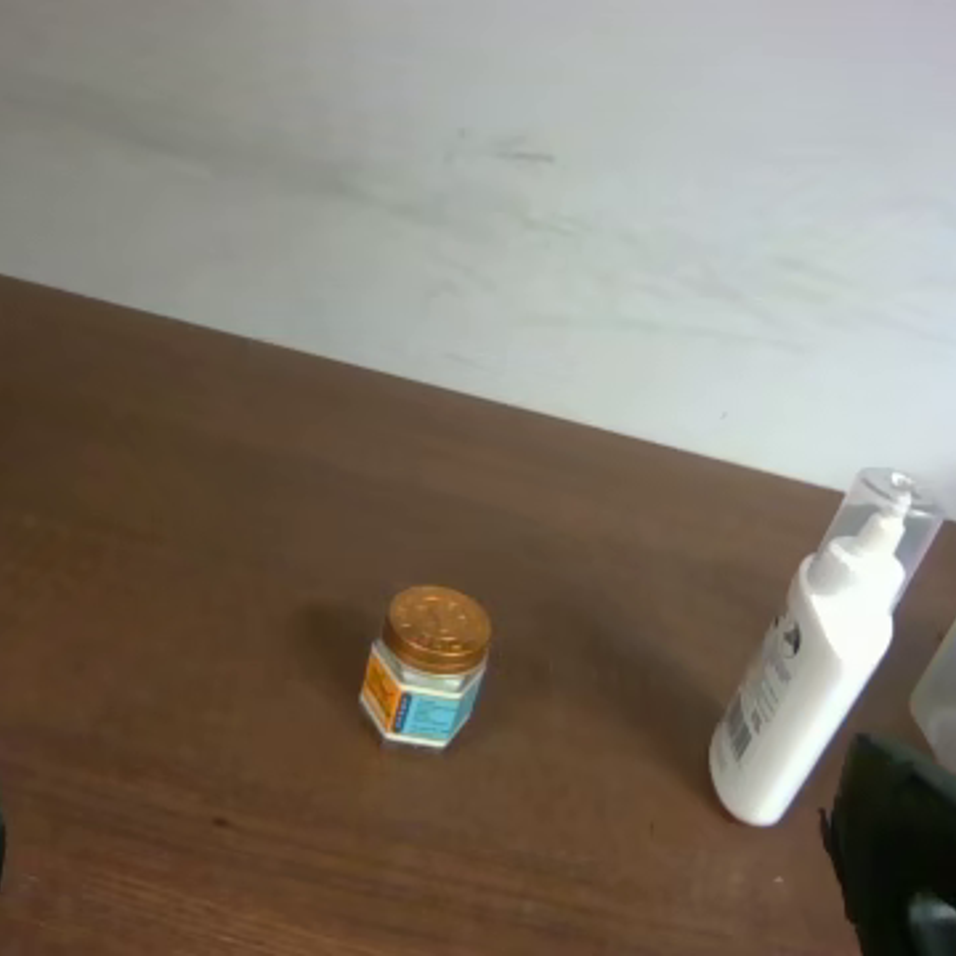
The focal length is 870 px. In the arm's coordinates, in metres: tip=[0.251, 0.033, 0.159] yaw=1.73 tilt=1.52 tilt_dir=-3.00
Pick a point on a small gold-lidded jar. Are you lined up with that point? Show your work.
Small gold-lidded jar: pixel (426, 673)
Spot straight below the gripper: below the picture
Offset right in the picture ≈ 0.031 m
Offset up in the picture ≈ 0.171 m
Picture right, in the arm's axes = (cos(yaw), sin(yaw)) = (cos(1.73), sin(1.73)) = (-0.159, 0.987)
Picture up, in the arm's axes = (-sin(yaw), cos(yaw)) = (-0.987, -0.159)
Move = offset right × picture right + offset up × picture up = 0.031 × (-0.159, 0.987) + 0.171 × (-0.987, -0.159) = (-0.174, 0.003) m
Target = tip + move = (0.251, 0.033) + (-0.174, 0.003) = (0.077, 0.036) m
Distance to move = √((-0.174)² + 0.003²) = 0.174 m
Lined up (within 0.02 m)? 0.174 ≥ 0.02, so no
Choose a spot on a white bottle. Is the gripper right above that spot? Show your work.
White bottle: pixel (827, 641)
Spot straight below the gripper: below the picture
Offset right in the picture ≈ 0.157 m
Offset up in the picture ≈ 0.160 m
Picture right, in the arm's axes = (cos(yaw), sin(yaw)) = (cos(1.73), sin(1.73)) = (-0.159, 0.987)
Picture up, in the arm's axes = (-sin(yaw), cos(yaw)) = (-0.987, -0.159)
Move = offset right × picture right + offset up × picture up = 0.157 × (-0.159, 0.987) + 0.160 × (-0.987, -0.159) = (-0.183, 0.130) m
Target = tip + move = (0.251, 0.033) + (-0.183, 0.130) = (0.068, 0.163) m
Distance to move = √((-0.183)² + 0.130²) = 0.224 m
Lined up (within 0.02 m)? 0.224 ≥ 0.02, so no
